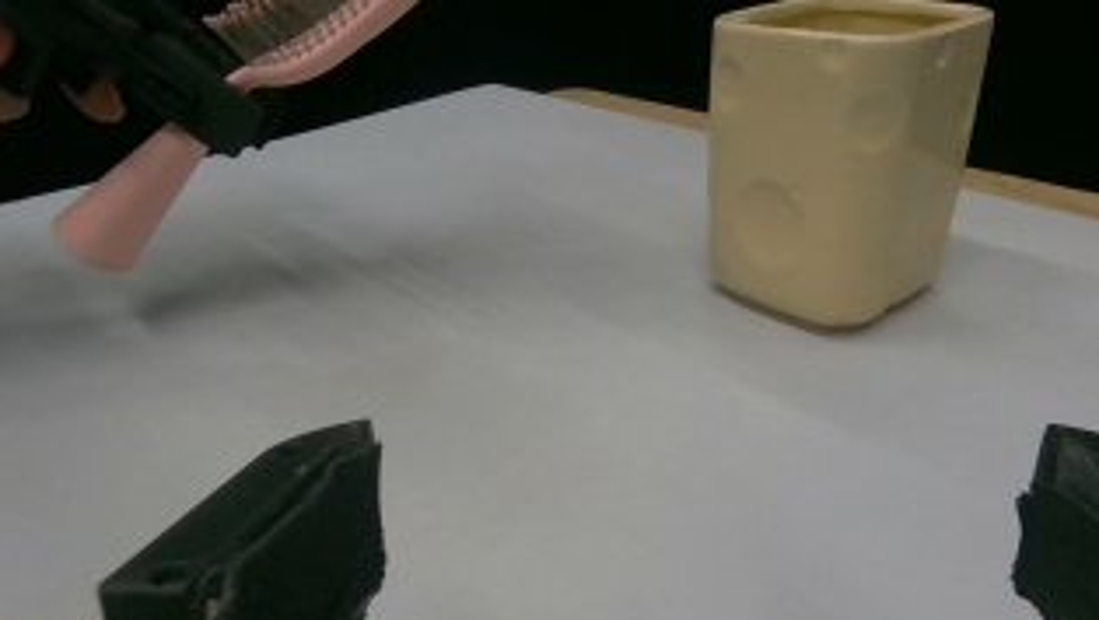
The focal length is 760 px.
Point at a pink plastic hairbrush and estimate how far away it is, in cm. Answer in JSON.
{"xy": [292, 36], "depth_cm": 27.4}
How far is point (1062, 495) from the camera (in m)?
0.086
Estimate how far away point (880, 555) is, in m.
0.209
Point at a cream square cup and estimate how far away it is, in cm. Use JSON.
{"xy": [848, 78], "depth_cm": 24.4}
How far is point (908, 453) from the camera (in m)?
0.244
